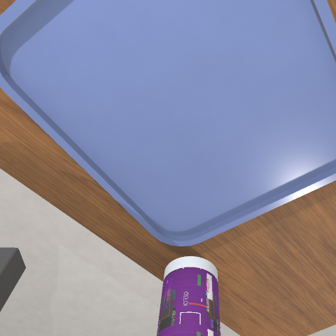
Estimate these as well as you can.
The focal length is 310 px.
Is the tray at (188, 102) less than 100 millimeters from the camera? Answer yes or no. no
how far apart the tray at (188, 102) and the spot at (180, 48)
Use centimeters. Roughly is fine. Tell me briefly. Straight-line distance, the tray at (188, 102) to the spot at (180, 48): 4 centimeters.
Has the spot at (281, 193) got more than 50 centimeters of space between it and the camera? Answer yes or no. no
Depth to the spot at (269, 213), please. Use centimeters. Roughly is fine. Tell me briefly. Along the camera's viewing axis, the spot at (269, 213) is 31 centimeters out.
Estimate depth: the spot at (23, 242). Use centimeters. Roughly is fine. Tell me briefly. The spot at (23, 242) lies at roughly 131 centimeters from the camera.
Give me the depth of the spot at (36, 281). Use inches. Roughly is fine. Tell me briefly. The depth of the spot at (36, 281) is 57 inches.
